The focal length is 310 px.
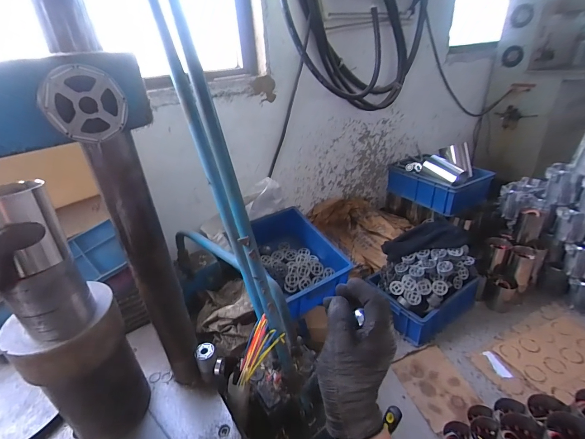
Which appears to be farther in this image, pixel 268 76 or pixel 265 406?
pixel 268 76

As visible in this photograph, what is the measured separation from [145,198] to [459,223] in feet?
4.78

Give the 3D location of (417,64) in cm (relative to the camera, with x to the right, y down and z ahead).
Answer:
(66.6, -82.1, 165.6)

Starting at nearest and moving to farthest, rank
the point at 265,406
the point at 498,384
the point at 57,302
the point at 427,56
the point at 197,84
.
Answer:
1. the point at 57,302
2. the point at 197,84
3. the point at 265,406
4. the point at 498,384
5. the point at 427,56

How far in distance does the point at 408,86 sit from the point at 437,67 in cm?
30.0

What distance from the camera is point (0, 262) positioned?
0.35 metres

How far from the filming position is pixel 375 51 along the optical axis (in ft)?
4.25

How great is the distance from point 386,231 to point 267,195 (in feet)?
2.11

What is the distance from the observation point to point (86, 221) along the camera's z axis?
760 millimetres

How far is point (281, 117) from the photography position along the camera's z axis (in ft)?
4.14

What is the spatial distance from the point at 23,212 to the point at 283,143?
1023 mm

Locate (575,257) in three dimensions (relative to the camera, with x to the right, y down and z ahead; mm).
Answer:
(1237, 164, 1362)

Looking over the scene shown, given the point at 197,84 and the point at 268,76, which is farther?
the point at 268,76

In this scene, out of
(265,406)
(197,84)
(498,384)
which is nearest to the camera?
(197,84)

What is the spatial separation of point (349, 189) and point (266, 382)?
46.03 inches

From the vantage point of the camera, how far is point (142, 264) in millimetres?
507

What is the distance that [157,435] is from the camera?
1.825ft

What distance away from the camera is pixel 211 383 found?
638 millimetres

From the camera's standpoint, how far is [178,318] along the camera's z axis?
586 mm

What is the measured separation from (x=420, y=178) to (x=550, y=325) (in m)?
0.85

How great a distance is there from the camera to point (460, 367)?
44.50 inches

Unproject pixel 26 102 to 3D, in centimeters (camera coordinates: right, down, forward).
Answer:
(-26.8, -11.8, 31.4)

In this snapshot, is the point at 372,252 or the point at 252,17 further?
the point at 372,252
